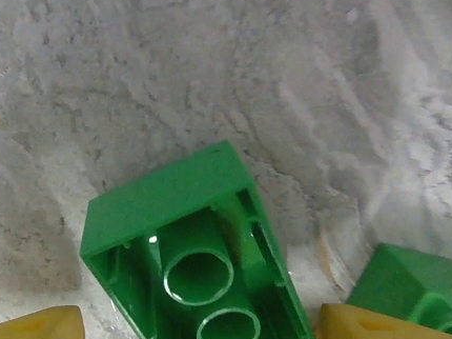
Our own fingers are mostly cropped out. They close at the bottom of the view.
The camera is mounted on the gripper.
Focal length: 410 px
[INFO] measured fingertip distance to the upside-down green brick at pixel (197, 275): 18 millimetres
